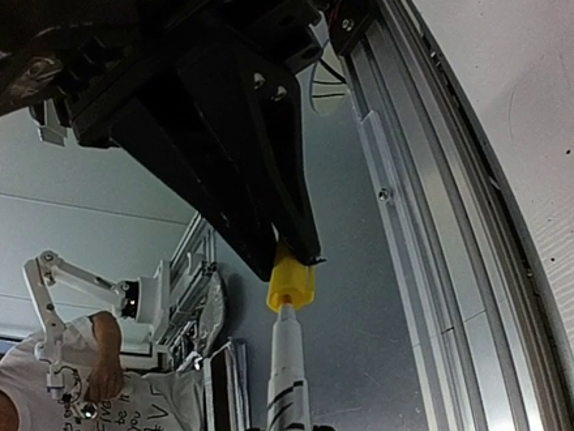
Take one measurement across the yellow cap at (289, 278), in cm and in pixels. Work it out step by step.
Actual span ≈ 1.5 cm
Edges: (271, 275), (315, 283)
Apparent span = √((315 - 271)² + (283 - 275)²) = 45 px
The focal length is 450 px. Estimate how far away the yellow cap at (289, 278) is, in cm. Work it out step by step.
Distance = focal length × actual span / apparent span = 450 × 1.5 / 45 = 15.0 cm
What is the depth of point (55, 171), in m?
1.523
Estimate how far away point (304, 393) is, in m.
0.102
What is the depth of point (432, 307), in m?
0.292
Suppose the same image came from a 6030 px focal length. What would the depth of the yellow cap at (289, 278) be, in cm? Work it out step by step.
Distance = focal length × actual span / apparent span = 6030 × 1.5 / 45 = 201.0 cm
